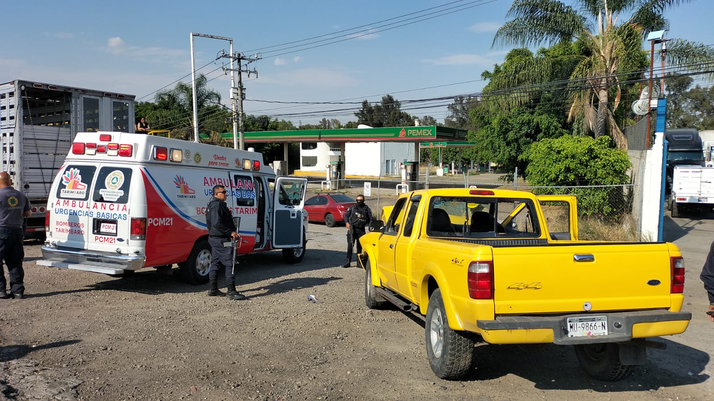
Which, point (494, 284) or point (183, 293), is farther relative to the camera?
point (183, 293)

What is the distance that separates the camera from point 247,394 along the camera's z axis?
4.84m

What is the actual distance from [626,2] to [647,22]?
1280 millimetres

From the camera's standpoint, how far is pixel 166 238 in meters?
8.52

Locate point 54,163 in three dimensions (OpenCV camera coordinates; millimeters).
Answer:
(-7210, -893, 12859)

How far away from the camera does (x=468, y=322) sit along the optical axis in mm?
4594

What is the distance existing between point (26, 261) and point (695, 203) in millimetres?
22614

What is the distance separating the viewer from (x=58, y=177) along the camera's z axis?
28.8ft

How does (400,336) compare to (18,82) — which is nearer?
(400,336)

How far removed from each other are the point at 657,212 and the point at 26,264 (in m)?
14.8

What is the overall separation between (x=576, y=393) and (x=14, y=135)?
41.3ft

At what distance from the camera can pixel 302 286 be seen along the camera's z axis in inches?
380

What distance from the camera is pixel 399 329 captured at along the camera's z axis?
23.3 ft

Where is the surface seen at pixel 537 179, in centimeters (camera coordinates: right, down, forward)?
(624, -73, 1869)

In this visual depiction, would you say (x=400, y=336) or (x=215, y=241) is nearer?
(x=400, y=336)

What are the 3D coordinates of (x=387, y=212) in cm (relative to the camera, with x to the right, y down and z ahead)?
(57, 23, 1020)

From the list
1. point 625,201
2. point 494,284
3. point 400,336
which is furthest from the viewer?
point 625,201

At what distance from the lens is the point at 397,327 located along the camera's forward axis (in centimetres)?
720

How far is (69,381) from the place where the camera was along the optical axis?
16.2 feet

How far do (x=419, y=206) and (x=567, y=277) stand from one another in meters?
2.30

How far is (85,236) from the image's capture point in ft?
27.8

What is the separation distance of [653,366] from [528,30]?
68.9ft

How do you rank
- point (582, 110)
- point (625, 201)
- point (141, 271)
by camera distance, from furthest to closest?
point (582, 110) → point (625, 201) → point (141, 271)
